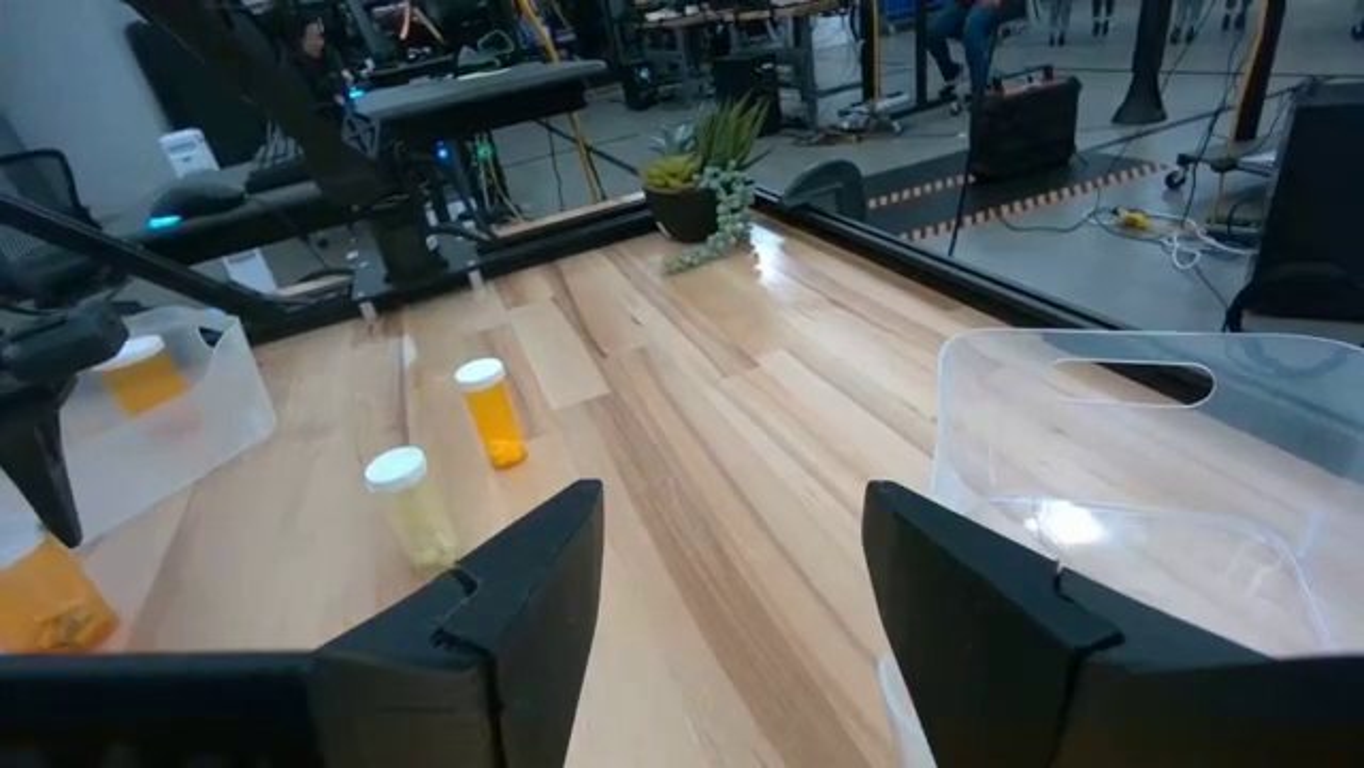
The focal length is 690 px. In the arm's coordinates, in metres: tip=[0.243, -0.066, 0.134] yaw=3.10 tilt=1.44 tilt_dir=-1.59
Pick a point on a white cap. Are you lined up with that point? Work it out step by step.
White cap: pixel (395, 470)
Going straight down, the gripper lands: below the image
Gap right in the image ≈ -0.152 m
Gap up in the image ≈ 0.163 m
Image right, in the arm's axes = (cos(yaw), sin(yaw)) = (cos(3.10), sin(3.10)) = (-0.999, 0.042)
Image up, in the arm's axes = (-sin(yaw), cos(yaw)) = (-0.042, -0.999)
Move = gap right × image right + gap up × image up = -0.152 × (-0.999, 0.042) + 0.163 × (-0.042, -0.999) = (0.145, -0.169) m
New position = tip + move = (0.243, -0.066) + (0.145, -0.169) = (0.388, -0.235) m
Distance to move = √(0.145² + (-0.169)²) = 0.223 m
Lined up (within 0.02 m)? 0.223 ≥ 0.02, so no
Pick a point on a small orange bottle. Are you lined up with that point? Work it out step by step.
Small orange bottle: pixel (58, 617)
Going straight down, the gripper lands: below the image
Gap right in the image ≈ -0.325 m
Gap up in the image ≈ 0.142 m
Image right, in the arm's axes = (cos(yaw), sin(yaw)) = (cos(3.10), sin(3.10)) = (-0.999, 0.042)
Image up, in the arm's axes = (-sin(yaw), cos(yaw)) = (-0.042, -0.999)
Move = gap right × image right + gap up × image up = -0.325 × (-0.999, 0.042) + 0.142 × (-0.042, -0.999) = (0.319, -0.156) m
New position = tip + move = (0.243, -0.066) + (0.319, -0.156) = (0.562, -0.222) m
Distance to move = √(0.319² + (-0.156)²) = 0.355 m
Lined up (within 0.02 m)? 0.355 ≥ 0.02, so no
